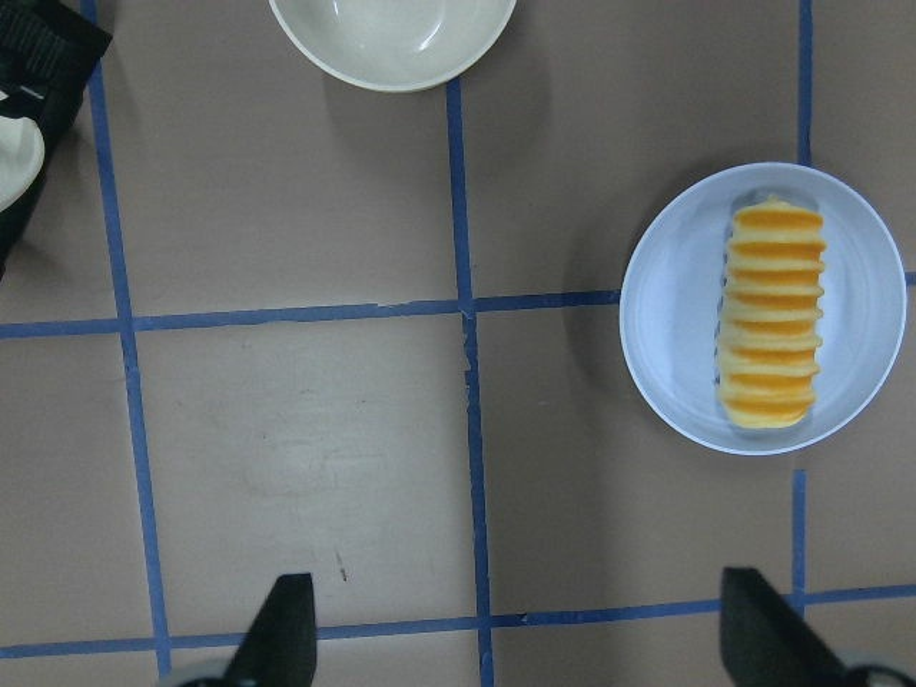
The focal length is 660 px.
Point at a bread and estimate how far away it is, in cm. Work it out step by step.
Location: (767, 339)
Endpoints: (764, 427), (775, 197)
Size in the image = sqrt((775 - 764)^2 + (427 - 197)^2) = 230 px
True size ≈ 15.9 cm
Distance = focal length * true size / size in the image = 660 * 15.9 / 230 = 45.6 cm
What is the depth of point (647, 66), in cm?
45.5
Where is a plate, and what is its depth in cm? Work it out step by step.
Location: (673, 282)
Endpoints: (762, 163), (762, 454)
Size in the image = 454 - 163 = 291 px
True size ≈ 20.3 cm
Distance = focal length * true size / size in the image = 660 * 20.3 / 291 = 46.0 cm
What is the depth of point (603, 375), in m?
0.481
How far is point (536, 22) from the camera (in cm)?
44.9
